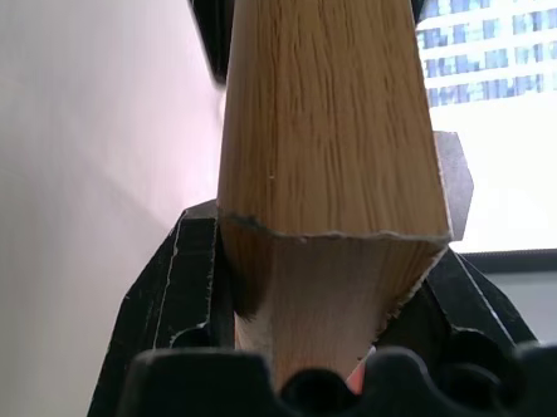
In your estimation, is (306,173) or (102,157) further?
(102,157)

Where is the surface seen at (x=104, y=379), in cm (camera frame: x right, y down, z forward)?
(-2.2, 2.2, 6.1)

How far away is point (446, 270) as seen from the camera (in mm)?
75

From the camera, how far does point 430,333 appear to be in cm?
6.9

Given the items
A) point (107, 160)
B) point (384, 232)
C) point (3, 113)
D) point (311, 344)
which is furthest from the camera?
point (107, 160)

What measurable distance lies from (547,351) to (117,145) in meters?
0.216

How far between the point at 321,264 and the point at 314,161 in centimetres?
1.3

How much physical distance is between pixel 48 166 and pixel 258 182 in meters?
0.154

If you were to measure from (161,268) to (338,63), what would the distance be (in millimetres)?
39

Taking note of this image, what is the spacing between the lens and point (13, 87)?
0.571 feet

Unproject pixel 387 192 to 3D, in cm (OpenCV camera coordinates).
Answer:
(1.3, -0.2, 6.1)

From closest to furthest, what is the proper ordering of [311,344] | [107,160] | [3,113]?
[311,344] → [3,113] → [107,160]

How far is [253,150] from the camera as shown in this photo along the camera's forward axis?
0.213 ft

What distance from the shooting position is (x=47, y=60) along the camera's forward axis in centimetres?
19.5

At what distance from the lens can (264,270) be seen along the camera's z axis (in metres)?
0.065

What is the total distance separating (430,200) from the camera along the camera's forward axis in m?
0.061

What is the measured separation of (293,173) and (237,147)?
0.035ft

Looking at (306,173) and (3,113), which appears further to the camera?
(3,113)

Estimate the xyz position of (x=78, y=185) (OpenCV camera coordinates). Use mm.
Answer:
(-85, -10, 207)

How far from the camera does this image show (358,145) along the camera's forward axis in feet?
0.210

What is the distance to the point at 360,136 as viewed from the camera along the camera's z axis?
0.212 ft

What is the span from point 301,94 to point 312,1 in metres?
0.017

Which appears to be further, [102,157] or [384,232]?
[102,157]
